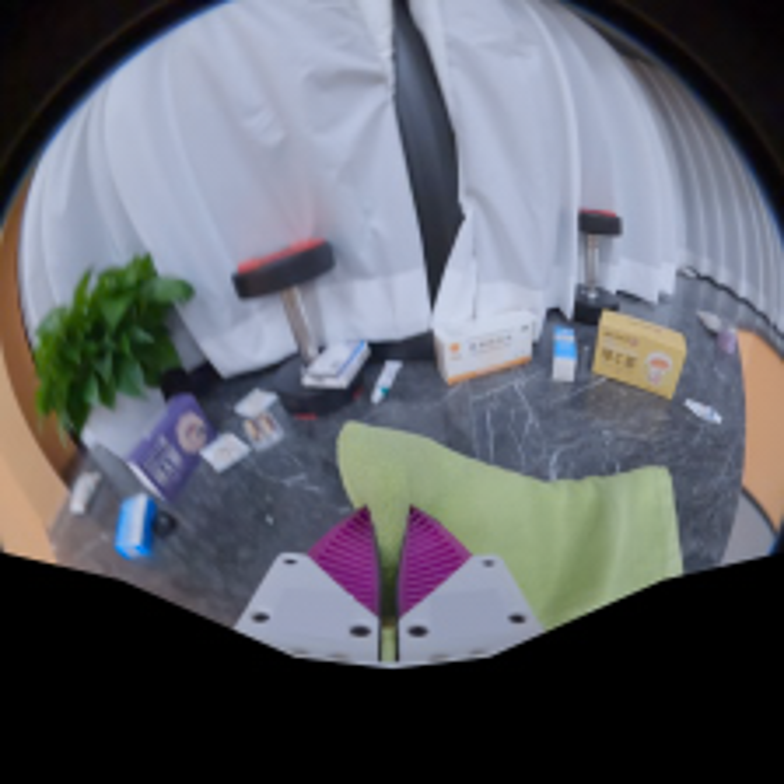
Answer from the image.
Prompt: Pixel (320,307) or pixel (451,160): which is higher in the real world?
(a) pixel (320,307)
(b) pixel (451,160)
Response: b

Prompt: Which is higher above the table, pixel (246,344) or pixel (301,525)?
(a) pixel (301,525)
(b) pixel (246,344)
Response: b

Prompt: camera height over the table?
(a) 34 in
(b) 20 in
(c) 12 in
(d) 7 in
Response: c

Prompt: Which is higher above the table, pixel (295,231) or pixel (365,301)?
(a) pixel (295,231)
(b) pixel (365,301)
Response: a

